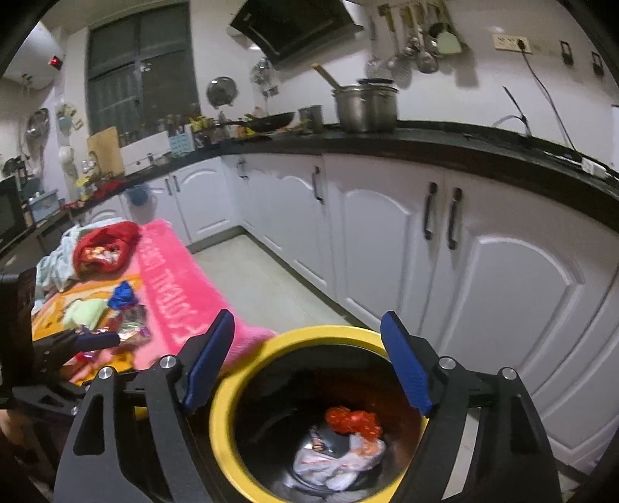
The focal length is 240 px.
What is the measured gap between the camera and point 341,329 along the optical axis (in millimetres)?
332

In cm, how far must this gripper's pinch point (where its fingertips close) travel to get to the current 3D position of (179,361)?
7.4

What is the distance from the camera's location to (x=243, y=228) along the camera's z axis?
1809 millimetres

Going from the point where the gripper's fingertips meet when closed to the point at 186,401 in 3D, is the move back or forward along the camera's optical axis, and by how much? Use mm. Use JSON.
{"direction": "back", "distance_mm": 68}

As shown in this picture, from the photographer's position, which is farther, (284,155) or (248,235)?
(248,235)

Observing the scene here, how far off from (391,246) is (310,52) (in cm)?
140.2

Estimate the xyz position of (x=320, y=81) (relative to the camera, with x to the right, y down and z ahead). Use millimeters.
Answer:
(79, -1087, 1215)

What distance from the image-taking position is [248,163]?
3.980 ft

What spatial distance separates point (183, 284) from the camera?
403 mm

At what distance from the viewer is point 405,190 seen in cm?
47.9

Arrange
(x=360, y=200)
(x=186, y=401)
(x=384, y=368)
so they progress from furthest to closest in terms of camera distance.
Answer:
1. (x=360, y=200)
2. (x=384, y=368)
3. (x=186, y=401)

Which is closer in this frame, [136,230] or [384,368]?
[384,368]

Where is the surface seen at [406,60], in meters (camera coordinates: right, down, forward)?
(0.438, -0.860, 0.724)

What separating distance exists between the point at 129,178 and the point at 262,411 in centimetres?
184.8

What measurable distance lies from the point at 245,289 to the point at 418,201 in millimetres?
1085

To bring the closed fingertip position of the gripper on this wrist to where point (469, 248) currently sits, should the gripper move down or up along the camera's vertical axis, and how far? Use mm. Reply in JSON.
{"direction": "up", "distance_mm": 48}

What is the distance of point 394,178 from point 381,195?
0.062 metres

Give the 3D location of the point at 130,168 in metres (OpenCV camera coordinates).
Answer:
(-1.620, -0.777, 1.623)

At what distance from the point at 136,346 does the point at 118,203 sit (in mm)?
1549

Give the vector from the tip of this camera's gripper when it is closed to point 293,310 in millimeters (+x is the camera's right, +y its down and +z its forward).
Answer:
(-68, 237, 996)

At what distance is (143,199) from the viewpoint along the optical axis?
4.370 ft

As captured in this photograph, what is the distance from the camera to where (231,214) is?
182.2 cm

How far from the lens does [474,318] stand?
1.380 ft

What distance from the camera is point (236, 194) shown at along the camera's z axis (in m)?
1.625

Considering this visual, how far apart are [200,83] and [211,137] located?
0.611 m

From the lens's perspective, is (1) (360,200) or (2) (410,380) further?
(1) (360,200)

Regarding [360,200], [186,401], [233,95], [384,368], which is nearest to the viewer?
[186,401]
